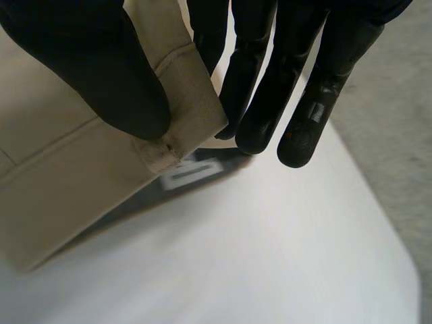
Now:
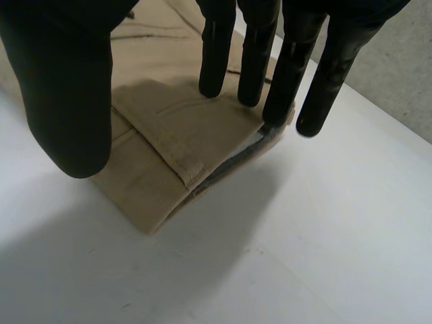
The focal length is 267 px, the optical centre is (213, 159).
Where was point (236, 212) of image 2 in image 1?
[186, 213]
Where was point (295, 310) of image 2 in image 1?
[201, 298]
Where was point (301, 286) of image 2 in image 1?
[213, 283]
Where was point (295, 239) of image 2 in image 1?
[224, 247]
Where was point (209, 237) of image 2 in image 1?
[157, 226]
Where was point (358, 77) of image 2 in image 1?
[344, 125]
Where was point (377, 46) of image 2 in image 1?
[369, 106]
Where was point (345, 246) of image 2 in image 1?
[261, 264]
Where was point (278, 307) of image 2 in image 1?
[189, 293]
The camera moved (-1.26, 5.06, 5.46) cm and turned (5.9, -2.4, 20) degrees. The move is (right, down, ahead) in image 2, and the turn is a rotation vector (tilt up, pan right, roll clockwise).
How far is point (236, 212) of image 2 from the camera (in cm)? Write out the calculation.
In image 1: (186, 213)
Lens distortion: small
Corrected for the turn = (186, 213) rotated by (-5.9, 2.4, -20) degrees = (222, 246)
Disparity in y = 246 - 212 = 34 px
Pixels from centre = 246 - 159 = 87 px
Depth = (focal length × move down - pixels from centre × move ahead) / disparity = (267 × 5.06 - 87 × 5.46) / 34 = (1351.02 - 475.02) / 34 = 876 / 34 = 25.8 cm
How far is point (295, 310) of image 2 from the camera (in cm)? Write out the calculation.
In image 1: (201, 298)
Lens distortion: small
Corrected for the turn = (201, 298) rotated by (-5.9, 2.4, -20) degrees = (268, 328)
Disparity in x = 268 - 295 = -27 px
Pixels from centre = 268 - 213 = 55 px
Depth = (focal length × move right - pixels from centre × move ahead) / disparity = (267 × (-1.26) - 55 × 5.46) / (-27) = (-336.42 - 300.3) / (-27) = -636.72 / (-27) = 23.6 cm
